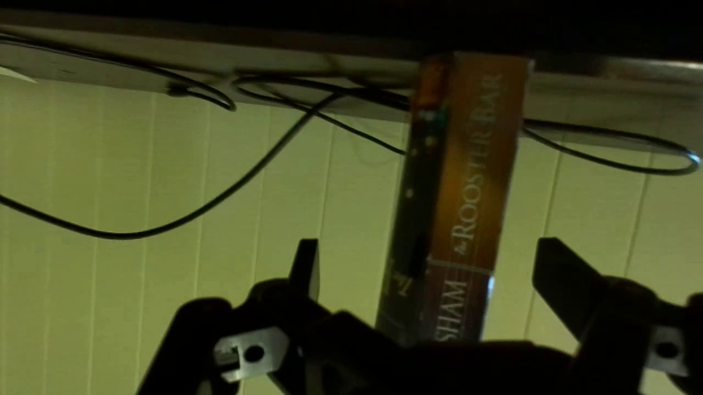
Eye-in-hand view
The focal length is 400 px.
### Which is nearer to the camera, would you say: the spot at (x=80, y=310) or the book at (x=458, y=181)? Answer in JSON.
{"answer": "book at (x=458, y=181)"}

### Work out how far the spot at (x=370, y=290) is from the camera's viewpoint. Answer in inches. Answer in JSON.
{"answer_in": 19}

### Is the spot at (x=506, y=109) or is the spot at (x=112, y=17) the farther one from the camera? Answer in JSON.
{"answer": "spot at (x=112, y=17)"}

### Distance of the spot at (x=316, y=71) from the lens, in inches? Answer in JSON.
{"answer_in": 9}

